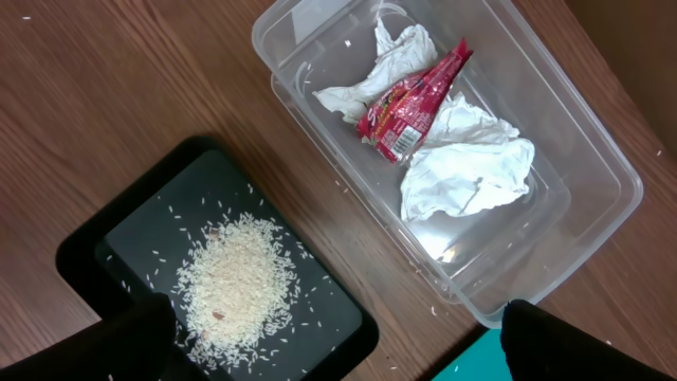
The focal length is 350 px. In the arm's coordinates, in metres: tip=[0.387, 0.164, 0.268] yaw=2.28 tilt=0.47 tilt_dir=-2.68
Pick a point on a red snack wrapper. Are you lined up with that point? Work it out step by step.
Red snack wrapper: at (396, 122)
Where the gripper would land: (307, 223)
Error right in the picture ≈ 0.088 m
Error up in the picture ≈ 0.104 m
Picture right, in the arm's axes = (cos(yaw), sin(yaw)) = (cos(2.28), sin(2.28)) = (-0.651, 0.759)
Picture up, in the arm's axes = (-sin(yaw), cos(yaw)) = (-0.759, -0.651)
Move = error right × picture right + error up × picture up = 0.088 × (-0.651, 0.759) + 0.104 × (-0.759, -0.651) = (-0.136, -0.001) m
Goal = tip + move = (0.387, 0.164) + (-0.136, -0.001) = (0.251, 0.163) m
Length of the move = √((-0.136)² + (-0.001)²) = 0.136 m
Lined up (within 0.02 m)? 0.136 ≥ 0.02, so no
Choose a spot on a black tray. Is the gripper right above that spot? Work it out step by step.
Black tray: at (107, 255)
Where the gripper would land: (307, 223)
Error right in the picture ≈ -0.201 m
Error up in the picture ≈ -0.032 m
Picture right, in the arm's axes = (cos(yaw), sin(yaw)) = (cos(2.28), sin(2.28)) = (-0.651, 0.759)
Picture up, in the arm's axes = (-sin(yaw), cos(yaw)) = (-0.759, -0.651)
Move = error right × picture right + error up × picture up = -0.201 × (-0.651, 0.759) + (-0.032) × (-0.759, -0.651) = (0.155, -0.132) m
Goal = tip + move = (0.387, 0.164) + (0.155, -0.132) = (0.542, 0.032) m
Length of the move = √(0.155² + (-0.132)²) = 0.204 m
Lined up (within 0.02 m)? 0.204 ≥ 0.02, so no
